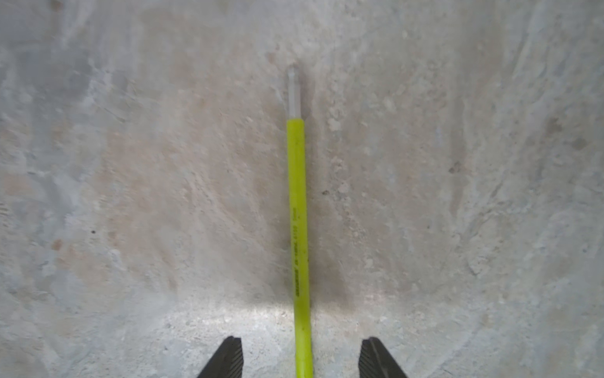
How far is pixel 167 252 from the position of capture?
0.395 ft

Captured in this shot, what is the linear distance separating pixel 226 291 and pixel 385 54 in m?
0.120

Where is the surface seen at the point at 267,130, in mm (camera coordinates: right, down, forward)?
(-15, -23, 113)

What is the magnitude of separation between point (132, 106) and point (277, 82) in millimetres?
62

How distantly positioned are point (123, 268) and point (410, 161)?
0.457ft

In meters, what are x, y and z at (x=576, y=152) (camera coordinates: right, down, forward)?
(0.118, -0.014, 0.113)

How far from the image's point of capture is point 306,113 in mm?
113

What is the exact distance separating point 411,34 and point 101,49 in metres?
0.128

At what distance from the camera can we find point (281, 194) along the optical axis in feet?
0.383

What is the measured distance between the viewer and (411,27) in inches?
4.26

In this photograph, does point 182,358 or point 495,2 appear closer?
point 495,2

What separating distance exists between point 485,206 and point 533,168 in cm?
2.4

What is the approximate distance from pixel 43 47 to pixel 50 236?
0.076 meters

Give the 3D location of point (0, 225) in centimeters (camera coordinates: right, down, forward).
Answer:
(-13.9, 1.5, 11.9)

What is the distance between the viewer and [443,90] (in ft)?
0.364

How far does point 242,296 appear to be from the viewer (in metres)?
0.123

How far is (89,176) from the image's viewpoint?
116 mm

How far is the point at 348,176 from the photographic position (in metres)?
0.116

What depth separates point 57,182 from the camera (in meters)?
0.116
